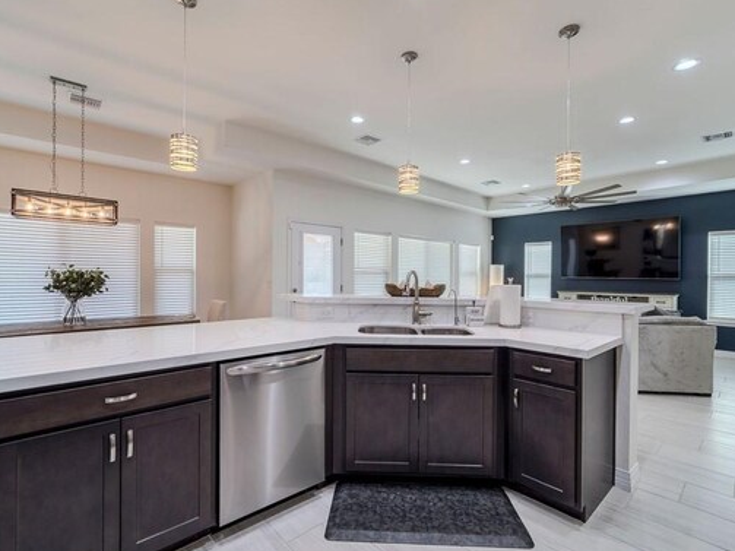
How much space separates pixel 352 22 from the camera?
2564 mm

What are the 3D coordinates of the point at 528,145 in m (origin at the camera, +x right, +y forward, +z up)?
(2.10, 5.06, 1.70)

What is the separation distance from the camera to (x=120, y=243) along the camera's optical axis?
5.28 m

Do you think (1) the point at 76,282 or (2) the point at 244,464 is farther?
(1) the point at 76,282

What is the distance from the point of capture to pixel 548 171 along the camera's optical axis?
6.30 m

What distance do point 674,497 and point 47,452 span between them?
3.20 m

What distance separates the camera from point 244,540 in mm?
1950

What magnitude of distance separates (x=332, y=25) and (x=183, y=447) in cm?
267

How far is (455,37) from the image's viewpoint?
2718 millimetres

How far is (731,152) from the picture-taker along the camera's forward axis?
5296mm

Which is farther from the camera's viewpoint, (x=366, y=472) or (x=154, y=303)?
(x=154, y=303)

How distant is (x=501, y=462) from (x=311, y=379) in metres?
1.26

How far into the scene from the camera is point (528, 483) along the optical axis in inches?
89.2

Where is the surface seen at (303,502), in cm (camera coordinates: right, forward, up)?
(-37, 228, -132)

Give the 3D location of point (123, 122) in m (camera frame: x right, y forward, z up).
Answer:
(-2.72, 4.33, 1.71)

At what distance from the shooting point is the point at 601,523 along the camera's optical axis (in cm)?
207

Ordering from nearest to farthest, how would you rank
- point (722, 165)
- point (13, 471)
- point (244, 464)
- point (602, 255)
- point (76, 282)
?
point (13, 471) < point (244, 464) < point (76, 282) < point (722, 165) < point (602, 255)

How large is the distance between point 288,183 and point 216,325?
298 cm

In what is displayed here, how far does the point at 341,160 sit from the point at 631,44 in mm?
3513

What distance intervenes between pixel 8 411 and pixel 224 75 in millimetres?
2886

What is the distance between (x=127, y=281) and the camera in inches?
211

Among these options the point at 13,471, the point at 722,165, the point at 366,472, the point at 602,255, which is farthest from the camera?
the point at 602,255
